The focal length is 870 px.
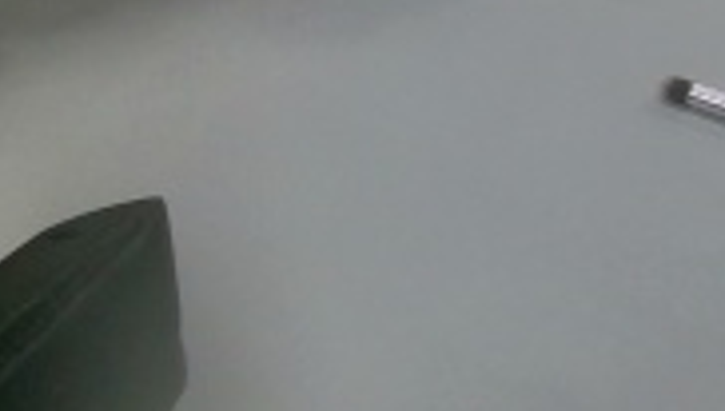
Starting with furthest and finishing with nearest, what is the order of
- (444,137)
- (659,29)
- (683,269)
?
(659,29), (444,137), (683,269)

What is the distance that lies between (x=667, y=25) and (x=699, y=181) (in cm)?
9.4

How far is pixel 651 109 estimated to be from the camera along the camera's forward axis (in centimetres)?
27.3

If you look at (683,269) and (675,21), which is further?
(675,21)

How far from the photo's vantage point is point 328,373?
0.221m

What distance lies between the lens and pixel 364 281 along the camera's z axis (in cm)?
24.3

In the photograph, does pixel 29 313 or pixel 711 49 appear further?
pixel 711 49

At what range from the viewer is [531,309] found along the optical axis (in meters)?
0.221

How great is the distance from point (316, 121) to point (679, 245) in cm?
13.7

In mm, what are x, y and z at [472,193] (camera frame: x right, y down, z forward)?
(34, -4, 262)

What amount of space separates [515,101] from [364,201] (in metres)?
0.066

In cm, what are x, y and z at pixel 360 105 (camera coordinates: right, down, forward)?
(0.1, -3.6, 31.3)

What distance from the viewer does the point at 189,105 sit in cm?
33.7

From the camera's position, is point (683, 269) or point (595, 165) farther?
point (595, 165)

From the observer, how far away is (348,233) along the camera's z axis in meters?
0.261

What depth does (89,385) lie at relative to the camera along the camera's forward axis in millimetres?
75

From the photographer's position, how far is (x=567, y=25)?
1.071 ft

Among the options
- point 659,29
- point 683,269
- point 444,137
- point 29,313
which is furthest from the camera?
point 659,29

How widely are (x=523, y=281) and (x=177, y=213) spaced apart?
0.116 meters

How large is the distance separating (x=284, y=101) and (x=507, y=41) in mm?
86

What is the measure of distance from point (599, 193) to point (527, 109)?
2.02 inches

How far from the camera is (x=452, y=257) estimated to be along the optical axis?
0.796 feet

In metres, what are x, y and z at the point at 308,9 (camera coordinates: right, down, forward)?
(-0.022, -0.084, 0.379)
